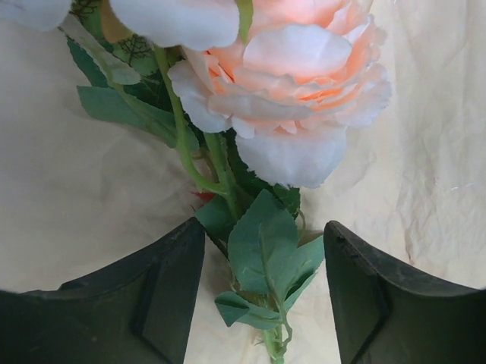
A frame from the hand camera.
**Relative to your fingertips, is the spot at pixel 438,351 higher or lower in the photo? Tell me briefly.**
In the photo, the spot at pixel 438,351 appears lower than the fingertips.

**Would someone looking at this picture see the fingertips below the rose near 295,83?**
Yes.

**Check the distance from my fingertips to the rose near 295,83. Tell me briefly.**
8.2 cm away.

